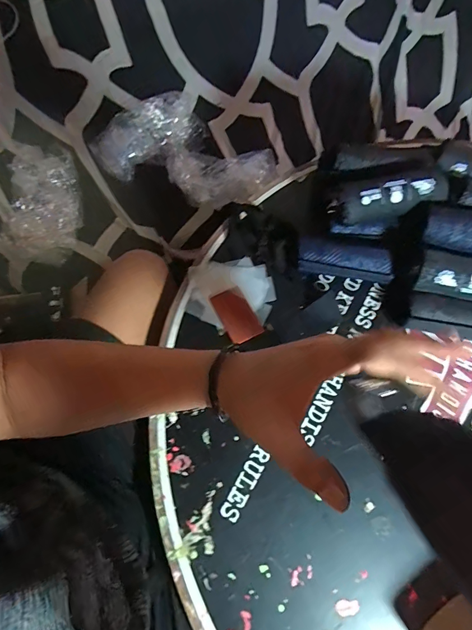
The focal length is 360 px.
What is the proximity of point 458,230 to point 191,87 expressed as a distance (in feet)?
2.701

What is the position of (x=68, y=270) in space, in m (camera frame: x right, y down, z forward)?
(-0.432, -0.113, 0.915)

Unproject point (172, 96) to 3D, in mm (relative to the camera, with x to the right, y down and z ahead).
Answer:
(-174, -596, 972)

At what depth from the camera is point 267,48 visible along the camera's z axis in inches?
39.71

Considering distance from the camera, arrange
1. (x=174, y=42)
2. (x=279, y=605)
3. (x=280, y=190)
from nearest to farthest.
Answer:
(x=279, y=605) < (x=280, y=190) < (x=174, y=42)

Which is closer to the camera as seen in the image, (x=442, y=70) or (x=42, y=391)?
(x=42, y=391)

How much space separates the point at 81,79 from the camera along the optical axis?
980mm

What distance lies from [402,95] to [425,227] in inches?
33.76

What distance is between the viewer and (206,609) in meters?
0.402

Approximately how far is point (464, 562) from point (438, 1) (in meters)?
1.459

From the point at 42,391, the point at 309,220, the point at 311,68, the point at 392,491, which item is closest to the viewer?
the point at 42,391

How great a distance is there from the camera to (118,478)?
0.480 meters

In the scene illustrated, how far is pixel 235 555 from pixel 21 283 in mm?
826

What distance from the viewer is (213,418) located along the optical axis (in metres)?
0.483

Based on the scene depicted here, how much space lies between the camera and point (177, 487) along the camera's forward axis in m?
0.453

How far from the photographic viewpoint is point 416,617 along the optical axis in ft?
1.295

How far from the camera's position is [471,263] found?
47.7cm

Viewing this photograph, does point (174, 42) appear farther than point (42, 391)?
Yes

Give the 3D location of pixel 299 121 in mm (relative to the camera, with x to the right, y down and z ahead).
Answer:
(197, -599, 1100)

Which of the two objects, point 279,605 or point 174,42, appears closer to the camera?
point 279,605

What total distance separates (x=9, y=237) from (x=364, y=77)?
43.80 inches

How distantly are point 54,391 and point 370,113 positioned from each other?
1.187m

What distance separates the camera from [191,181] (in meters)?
0.935
